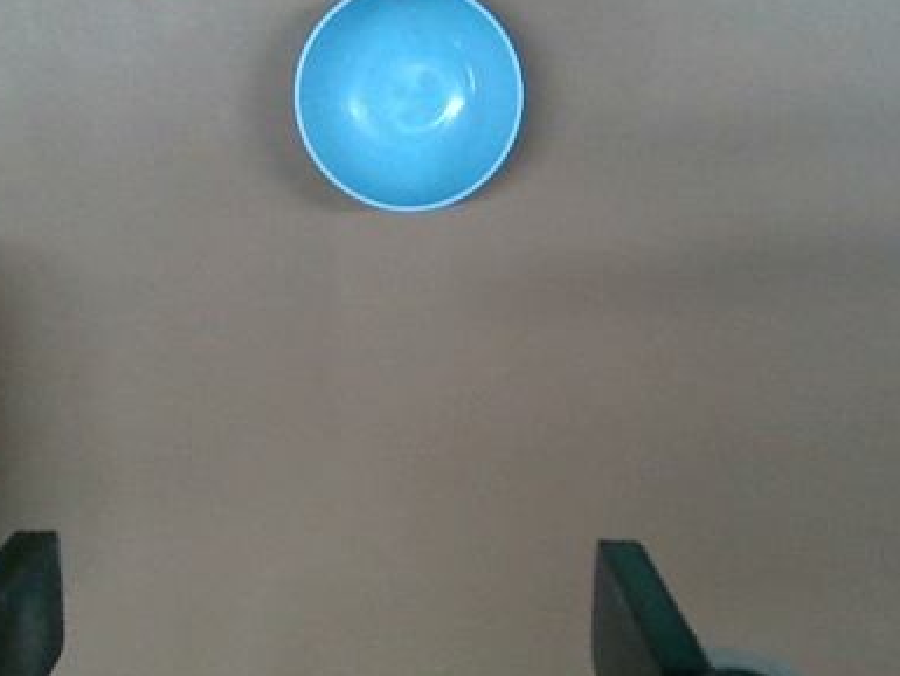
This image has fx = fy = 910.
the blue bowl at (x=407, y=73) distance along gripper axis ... 416 mm.
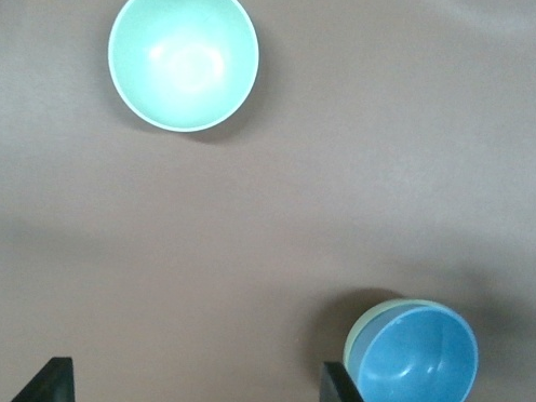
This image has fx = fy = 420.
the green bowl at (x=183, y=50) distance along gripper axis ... 277 mm.
